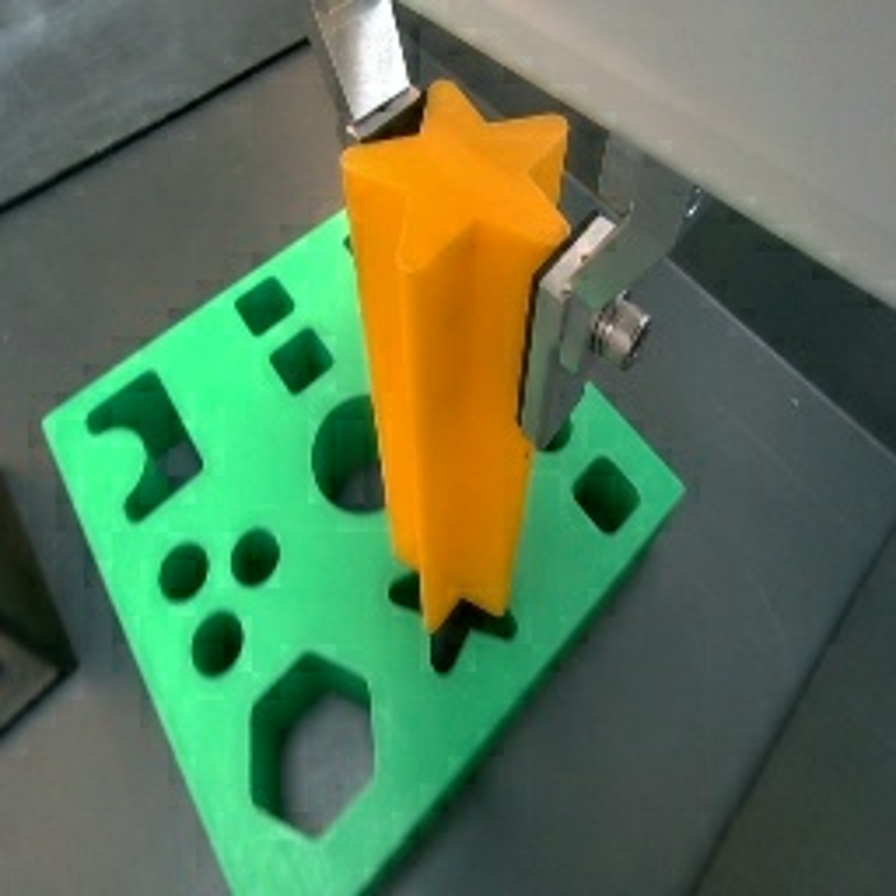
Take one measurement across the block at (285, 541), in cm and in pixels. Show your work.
Actual span ≈ 24.4 cm
Edges: (88, 388), (510, 717)
Span in the image = √((510 - 88)² + (717 - 388)²) = 535 px
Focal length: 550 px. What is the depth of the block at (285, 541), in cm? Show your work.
Distance = focal length × actual span / span in the image = 550 × 24.4 / 535 = 25.1 cm
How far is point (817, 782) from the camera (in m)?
0.24
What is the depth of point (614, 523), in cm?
28.5
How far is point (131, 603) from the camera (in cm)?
23.6
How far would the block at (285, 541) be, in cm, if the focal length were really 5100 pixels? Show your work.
Distance = focal length × actual span / span in the image = 5100 × 24.4 / 535 = 232.6 cm
